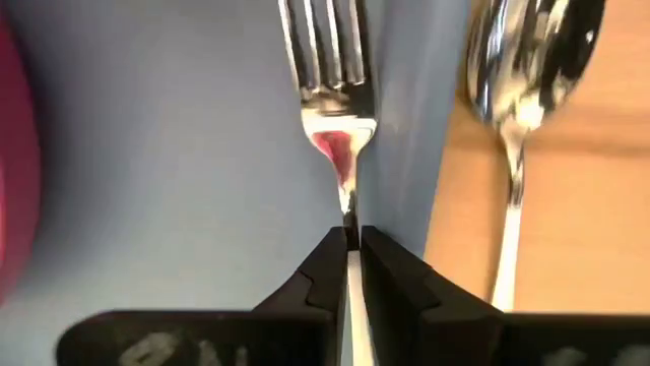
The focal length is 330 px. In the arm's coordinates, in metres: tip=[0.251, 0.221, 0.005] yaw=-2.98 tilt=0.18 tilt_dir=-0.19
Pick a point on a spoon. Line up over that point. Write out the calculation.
Spoon: at (523, 71)
Going straight down, the gripper lands at: (361, 219)
Gap right in the picture ≈ 0.046 m
Gap up in the picture ≈ 0.053 m
Picture right, in the arm's axes = (cos(yaw), sin(yaw)) = (cos(-2.98), sin(-2.98)) = (-0.987, -0.161)
Picture up, in the arm's axes = (-sin(yaw), cos(yaw)) = (0.161, -0.987)
Move = gap right · picture right + gap up · picture up = 0.046 · (-0.987, -0.161) + 0.053 · (0.161, -0.987) = (-0.037, -0.060) m
Goal = tip + move = (0.251, 0.221) + (-0.037, -0.060) = (0.214, 0.161) m
Distance to move = √((-0.037)² + (-0.060)²) = 0.070 m
Lined up to begin with (within 0.02 m)? 0.070 ≥ 0.02, so no
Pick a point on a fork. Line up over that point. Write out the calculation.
Fork: at (327, 61)
Going straight down, the gripper lands at: (361, 219)
Gap right in the picture ≈ -0.010 m
Gap up in the picture ≈ 0.055 m
Picture right, in the arm's axes = (cos(yaw), sin(yaw)) = (cos(-2.98), sin(-2.98)) = (-0.987, -0.161)
Picture up, in the arm's axes = (-sin(yaw), cos(yaw)) = (0.161, -0.987)
Move = gap right · picture right + gap up · picture up = -0.010 · (-0.987, -0.161) + 0.055 · (0.161, -0.987) = (0.019, -0.053) m
Goal = tip + move = (0.251, 0.221) + (0.019, -0.053) = (0.270, 0.168) m
Distance to move = √(0.019² + (-0.053)²) = 0.056 m
Lined up to begin with (within 0.02 m)? 0.056 ≥ 0.02, so no
